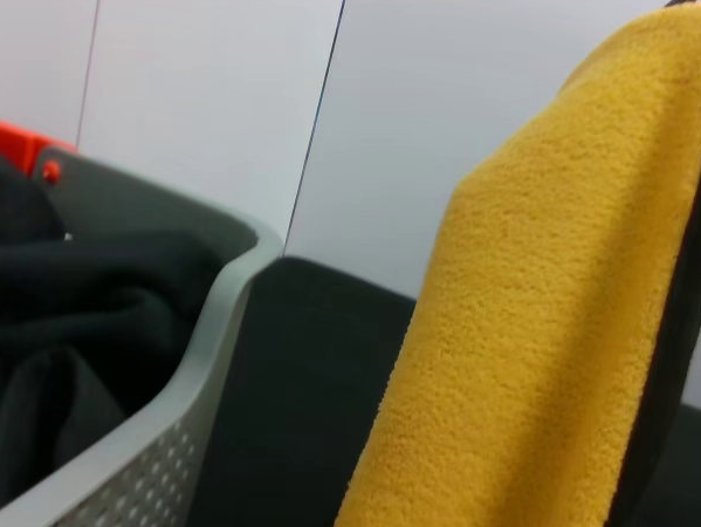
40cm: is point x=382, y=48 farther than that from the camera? Yes.
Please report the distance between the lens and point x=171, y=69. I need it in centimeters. Around 58.2cm.
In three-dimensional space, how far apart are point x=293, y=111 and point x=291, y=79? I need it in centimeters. Around 3.9cm.
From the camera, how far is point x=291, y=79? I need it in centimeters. Around 75.5cm.
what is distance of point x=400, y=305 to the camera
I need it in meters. Around 0.839m.
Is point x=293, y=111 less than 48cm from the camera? No.
